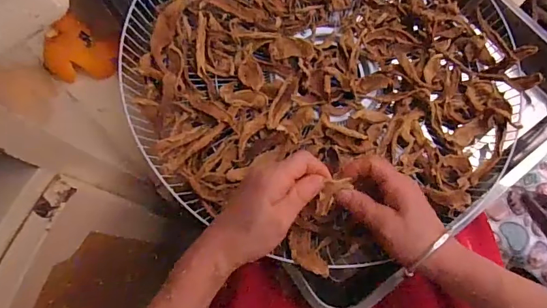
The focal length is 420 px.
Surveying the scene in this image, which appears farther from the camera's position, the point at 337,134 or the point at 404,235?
the point at 337,134

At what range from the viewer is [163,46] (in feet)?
1.500

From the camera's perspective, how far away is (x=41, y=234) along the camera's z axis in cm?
34.8

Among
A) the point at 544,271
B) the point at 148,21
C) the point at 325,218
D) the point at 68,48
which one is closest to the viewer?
the point at 325,218

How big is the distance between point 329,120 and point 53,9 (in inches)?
11.73

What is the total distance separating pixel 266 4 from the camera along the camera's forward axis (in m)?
0.505

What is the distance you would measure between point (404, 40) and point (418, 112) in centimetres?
9.3

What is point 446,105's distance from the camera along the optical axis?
46.8 cm

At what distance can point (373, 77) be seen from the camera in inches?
18.65

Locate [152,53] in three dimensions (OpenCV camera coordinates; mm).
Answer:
(-124, -106, 453)

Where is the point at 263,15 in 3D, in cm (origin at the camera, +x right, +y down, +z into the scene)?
(-1.1, -17.0, 50.5)

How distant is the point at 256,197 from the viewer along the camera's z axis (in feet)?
1.087

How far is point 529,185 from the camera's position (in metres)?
0.860

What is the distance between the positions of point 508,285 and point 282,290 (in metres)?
0.214

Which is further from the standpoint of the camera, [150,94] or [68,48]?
[68,48]

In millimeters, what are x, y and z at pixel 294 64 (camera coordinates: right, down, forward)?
(26, -103, 478)

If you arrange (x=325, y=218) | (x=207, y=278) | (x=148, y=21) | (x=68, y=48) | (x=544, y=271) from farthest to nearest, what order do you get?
(x=544, y=271) > (x=68, y=48) > (x=148, y=21) > (x=325, y=218) > (x=207, y=278)

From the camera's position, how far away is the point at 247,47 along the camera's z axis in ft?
1.570

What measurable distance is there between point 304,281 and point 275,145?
141 mm

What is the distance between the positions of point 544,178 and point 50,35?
949mm

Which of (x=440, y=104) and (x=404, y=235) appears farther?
(x=440, y=104)

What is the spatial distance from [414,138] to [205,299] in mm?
276

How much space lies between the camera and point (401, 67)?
0.477 meters
